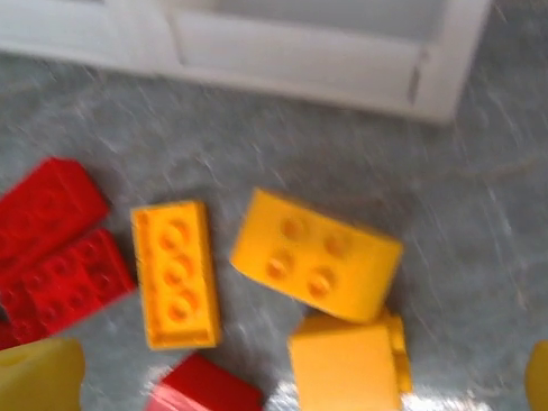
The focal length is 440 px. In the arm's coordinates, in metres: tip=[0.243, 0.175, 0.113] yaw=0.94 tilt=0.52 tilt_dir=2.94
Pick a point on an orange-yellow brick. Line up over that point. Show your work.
Orange-yellow brick: pixel (180, 300)
Spot straight below the gripper: (348, 298)
Gap right in the image ≈ -0.079 m
Gap up in the image ≈ -0.009 m
Image right, in the arm's axes = (cos(yaw), sin(yaw)) = (cos(0.94), sin(0.94)) = (0.590, 0.808)
Image up, in the arm's axes = (-sin(yaw), cos(yaw)) = (-0.808, 0.590)
Move = gap right * image right + gap up * image up = -0.079 * (0.590, 0.808) + (-0.009) * (-0.808, 0.590) = (-0.039, -0.069) m
Goal = tip + move = (0.243, 0.175) + (-0.039, -0.069) = (0.204, 0.106) m
Length of the move = sqrt((-0.039)^2 + (-0.069)^2) = 0.079 m
Already lined up (within 0.02 m)? 0.079 >= 0.02, so no
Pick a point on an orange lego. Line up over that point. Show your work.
Orange lego: pixel (337, 266)
Spot straight below the gripper: (348, 298)
Gap right in the image ≈ -0.004 m
Gap up in the image ≈ 0.011 m
Image right, in the arm's axes = (cos(yaw), sin(yaw)) = (cos(0.94), sin(0.94)) = (0.590, 0.808)
Image up, in the arm's axes = (-sin(yaw), cos(yaw)) = (-0.808, 0.590)
Move = gap right * image right + gap up * image up = -0.004 * (0.590, 0.808) + 0.011 * (-0.808, 0.590) = (-0.011, 0.003) m
Goal = tip + move = (0.243, 0.175) + (-0.011, 0.003) = (0.232, 0.178) m
Length of the move = sqrt((-0.011)^2 + 0.003^2) = 0.011 m
Already lined up (within 0.02 m)? 0.011 < 0.02, so yes
